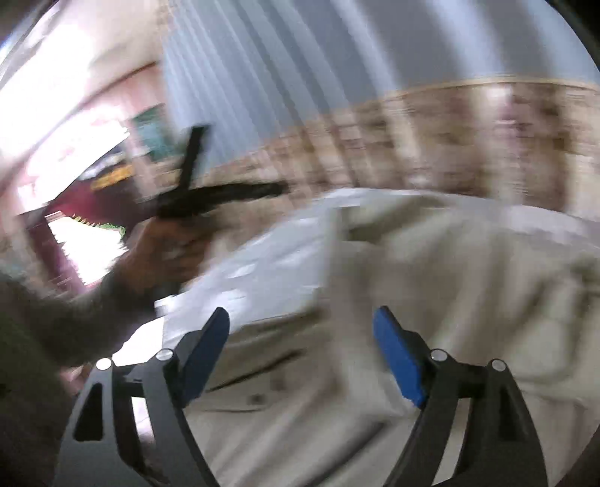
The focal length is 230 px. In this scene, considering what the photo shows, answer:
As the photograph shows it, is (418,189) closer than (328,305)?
No

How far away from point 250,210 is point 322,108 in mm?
1106

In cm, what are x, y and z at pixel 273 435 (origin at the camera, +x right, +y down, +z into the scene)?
(-2.6, 18.8, 17.0)

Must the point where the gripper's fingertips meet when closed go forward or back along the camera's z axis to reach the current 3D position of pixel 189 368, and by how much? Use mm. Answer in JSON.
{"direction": "back", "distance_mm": 59}

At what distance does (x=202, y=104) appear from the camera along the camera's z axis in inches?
46.63

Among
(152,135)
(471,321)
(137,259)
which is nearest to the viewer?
(471,321)

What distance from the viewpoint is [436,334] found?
19.3 cm

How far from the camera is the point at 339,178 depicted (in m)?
0.75

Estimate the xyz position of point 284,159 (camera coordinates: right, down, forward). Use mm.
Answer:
(-68, -358, 904)

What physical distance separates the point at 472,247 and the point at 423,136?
319mm

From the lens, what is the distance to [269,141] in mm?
909

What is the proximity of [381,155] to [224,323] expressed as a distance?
2.134ft

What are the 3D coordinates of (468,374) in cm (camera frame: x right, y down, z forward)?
(6.0, 4.5, 5.6)

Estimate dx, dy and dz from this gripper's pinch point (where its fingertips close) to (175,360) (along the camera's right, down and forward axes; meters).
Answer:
(-0.047, 0.006, -0.061)

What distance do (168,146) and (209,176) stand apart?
3.320 feet

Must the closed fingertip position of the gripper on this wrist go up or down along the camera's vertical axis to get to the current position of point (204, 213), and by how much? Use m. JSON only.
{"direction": "up", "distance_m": 0.074}

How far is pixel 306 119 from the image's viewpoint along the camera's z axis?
660 mm

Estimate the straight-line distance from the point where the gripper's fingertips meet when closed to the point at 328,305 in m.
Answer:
0.17

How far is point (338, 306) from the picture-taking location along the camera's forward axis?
284 millimetres

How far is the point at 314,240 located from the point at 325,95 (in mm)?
459

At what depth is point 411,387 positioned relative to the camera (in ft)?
0.22

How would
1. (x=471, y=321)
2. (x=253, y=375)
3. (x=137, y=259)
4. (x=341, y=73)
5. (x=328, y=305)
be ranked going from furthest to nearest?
(x=341, y=73) > (x=328, y=305) > (x=253, y=375) > (x=137, y=259) > (x=471, y=321)

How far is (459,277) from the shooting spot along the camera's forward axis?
0.738 feet

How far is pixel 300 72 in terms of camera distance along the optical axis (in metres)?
0.56

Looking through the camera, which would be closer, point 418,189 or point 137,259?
point 137,259

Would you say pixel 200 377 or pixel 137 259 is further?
pixel 137 259

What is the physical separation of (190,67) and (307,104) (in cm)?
107.4
